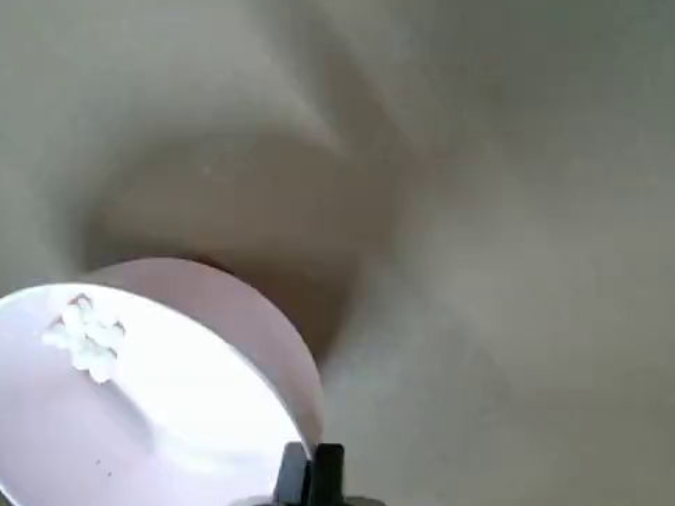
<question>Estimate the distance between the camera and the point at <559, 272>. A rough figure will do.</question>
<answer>18 cm</answer>
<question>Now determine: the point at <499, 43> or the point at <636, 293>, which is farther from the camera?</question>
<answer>the point at <636, 293></answer>
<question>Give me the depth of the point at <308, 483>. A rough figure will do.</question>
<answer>13 cm</answer>
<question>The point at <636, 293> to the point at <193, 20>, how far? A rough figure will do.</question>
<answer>17 cm</answer>
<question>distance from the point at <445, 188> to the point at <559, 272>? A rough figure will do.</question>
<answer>5 cm</answer>
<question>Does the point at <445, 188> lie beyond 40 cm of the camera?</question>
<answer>no</answer>
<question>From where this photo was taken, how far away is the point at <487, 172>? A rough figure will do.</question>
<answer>17 cm</answer>
